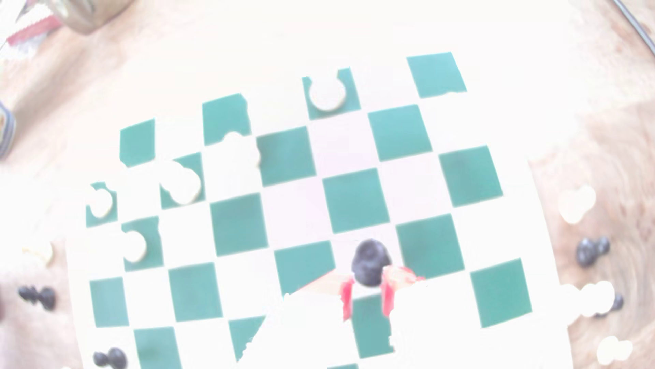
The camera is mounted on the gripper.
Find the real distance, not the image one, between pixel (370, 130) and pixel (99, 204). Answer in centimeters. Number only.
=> 20.4
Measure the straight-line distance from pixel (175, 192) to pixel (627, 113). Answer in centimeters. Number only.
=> 35.1
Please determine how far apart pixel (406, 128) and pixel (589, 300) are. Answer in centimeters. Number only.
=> 16.0
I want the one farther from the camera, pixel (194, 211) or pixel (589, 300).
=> pixel (194, 211)
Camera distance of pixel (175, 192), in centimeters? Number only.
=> 25.5
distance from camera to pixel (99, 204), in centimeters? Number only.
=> 26.2
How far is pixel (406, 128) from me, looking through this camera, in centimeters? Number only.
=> 26.7
